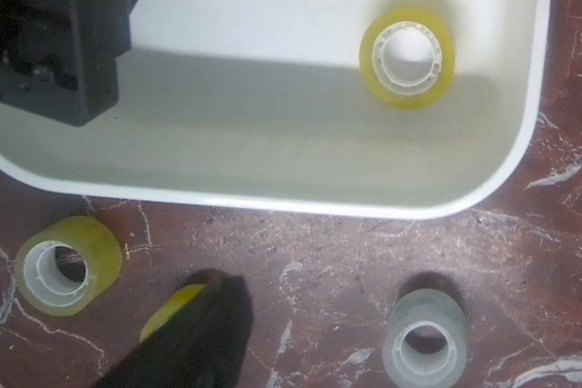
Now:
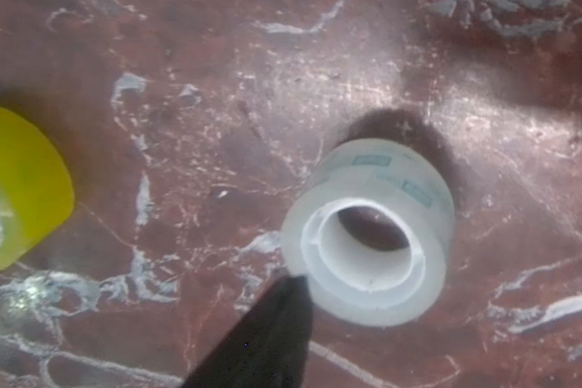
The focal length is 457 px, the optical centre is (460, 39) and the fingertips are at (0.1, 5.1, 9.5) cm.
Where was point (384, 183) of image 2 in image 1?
[435, 312]
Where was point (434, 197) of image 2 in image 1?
[458, 318]
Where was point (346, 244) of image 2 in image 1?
[410, 350]
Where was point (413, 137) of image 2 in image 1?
[445, 286]
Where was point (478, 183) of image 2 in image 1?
[478, 308]
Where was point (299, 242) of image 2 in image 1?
[391, 350]
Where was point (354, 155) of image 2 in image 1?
[417, 298]
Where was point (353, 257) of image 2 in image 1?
[416, 357]
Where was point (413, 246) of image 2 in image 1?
[450, 345]
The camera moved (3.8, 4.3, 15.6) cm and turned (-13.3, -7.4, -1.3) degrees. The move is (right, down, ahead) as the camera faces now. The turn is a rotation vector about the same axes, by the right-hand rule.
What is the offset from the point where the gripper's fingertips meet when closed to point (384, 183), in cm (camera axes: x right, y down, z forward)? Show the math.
In image 1: (435, 312)
Lens distortion: small
Corrected for the turn = (435, 312) rotated by (13.3, 7.4, 1.3) degrees = (489, 184)
Disparity in x = 489 − 384 = 105 px
Pixels from centre = 489 − 460 = 29 px
Depth = (focal length × move right − pixels from centre × move ahead) ÷ disparity = (457 × 3.8 − 29 × 15.6) ÷ 105 = (1736.6 − 452.4) ÷ 105 = 1284.2 ÷ 105 = 12.2 cm
Right of the camera ≈ -2.1 cm
Down from the camera ≈ 3.6 cm
Offset = (right, down, depth) − fingertips = (-2.1, 3.6, 12.2) − (0.1, 5.1, 9.5) = (-2.2, -1.5, 2.7) cm
If I closed now, would that point be between the fingertips? no
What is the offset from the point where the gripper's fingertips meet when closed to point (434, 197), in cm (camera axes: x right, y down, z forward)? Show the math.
In image 1: (458, 318)
Lens distortion: small
Corrected for the turn = (458, 318) rotated by (13.3, 7.4, 1.3) degrees = (510, 190)
Disparity in x = 510 − 434 = 76 px
Pixels from centre = 510 − 460 = 50 px
Depth = (focal length × move right − pixels from centre × move ahead) ÷ disparity = (457 × 3.8 − 50 × 15.6) ÷ 76 = (1736.6 − 780) ÷ 76 = 956.6 ÷ 76 = 12.6 cm
Right of the camera ≈ -0.7 cm
Down from the camera ≈ 4.1 cm
Offset = (right, down, depth) − fingertips = (-0.7, 4.1, 12.6) − (0.1, 5.1, 9.5) = (-0.8, -1.0, 3.1) cm
If I closed now, would that point be between the fingertips? no
